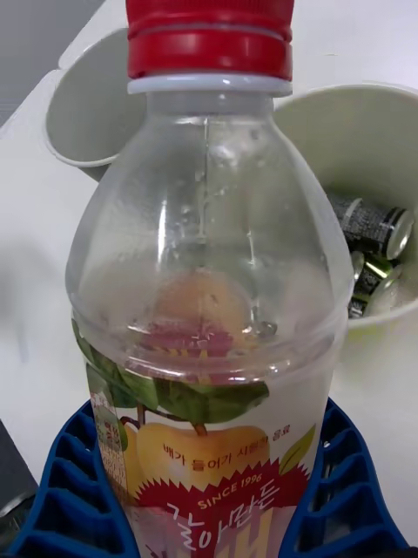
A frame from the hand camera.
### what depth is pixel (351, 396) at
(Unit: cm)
40.9 cm

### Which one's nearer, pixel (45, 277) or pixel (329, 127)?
pixel (329, 127)

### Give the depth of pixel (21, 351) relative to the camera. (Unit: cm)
58.7 cm

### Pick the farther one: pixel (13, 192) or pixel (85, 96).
pixel (13, 192)

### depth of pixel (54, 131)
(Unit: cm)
41.6 cm

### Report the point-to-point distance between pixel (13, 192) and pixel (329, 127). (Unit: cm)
69.9 cm

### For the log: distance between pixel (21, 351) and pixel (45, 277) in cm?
13.8 cm

